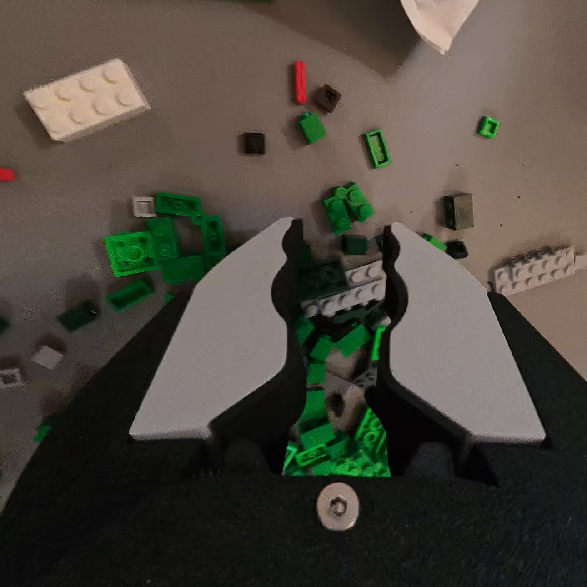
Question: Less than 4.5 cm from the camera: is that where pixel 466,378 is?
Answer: No

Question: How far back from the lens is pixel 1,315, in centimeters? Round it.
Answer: 16 cm

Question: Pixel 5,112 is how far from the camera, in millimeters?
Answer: 137 mm

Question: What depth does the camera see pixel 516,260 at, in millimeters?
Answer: 177 mm

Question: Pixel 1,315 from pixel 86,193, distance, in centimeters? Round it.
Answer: 6 cm

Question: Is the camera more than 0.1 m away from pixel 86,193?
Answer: Yes

